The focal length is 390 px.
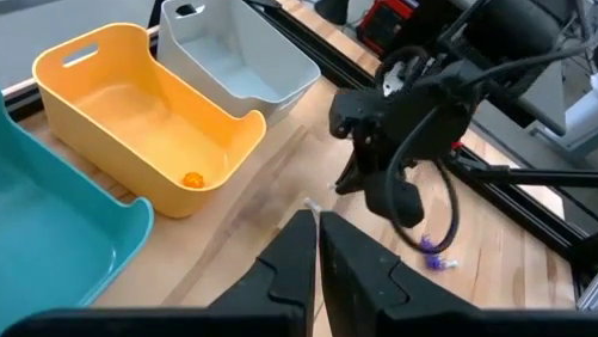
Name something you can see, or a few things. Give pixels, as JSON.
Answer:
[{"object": "single small orange trinket", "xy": [192, 178]}]

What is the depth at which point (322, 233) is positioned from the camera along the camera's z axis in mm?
92

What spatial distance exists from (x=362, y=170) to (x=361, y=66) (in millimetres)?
387

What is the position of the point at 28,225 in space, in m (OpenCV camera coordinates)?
(-0.231, 0.049, 0.319)

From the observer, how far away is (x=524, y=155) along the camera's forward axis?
281.0 cm

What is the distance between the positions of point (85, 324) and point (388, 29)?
2.887 meters

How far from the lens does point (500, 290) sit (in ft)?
1.826

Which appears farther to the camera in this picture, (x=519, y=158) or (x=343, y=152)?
(x=519, y=158)

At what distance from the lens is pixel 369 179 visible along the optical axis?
1.281 feet

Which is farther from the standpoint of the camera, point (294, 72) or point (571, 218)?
point (571, 218)

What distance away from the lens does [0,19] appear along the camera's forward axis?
149.5 centimetres

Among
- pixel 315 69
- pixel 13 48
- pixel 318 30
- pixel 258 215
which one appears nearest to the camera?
pixel 258 215

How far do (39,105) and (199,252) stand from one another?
224 millimetres

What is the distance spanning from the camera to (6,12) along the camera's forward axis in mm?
1528

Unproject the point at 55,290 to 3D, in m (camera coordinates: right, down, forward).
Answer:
(-0.195, 0.098, 0.301)

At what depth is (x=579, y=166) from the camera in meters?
3.099

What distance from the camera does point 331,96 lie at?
65.3 cm

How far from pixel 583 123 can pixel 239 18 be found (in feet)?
11.297
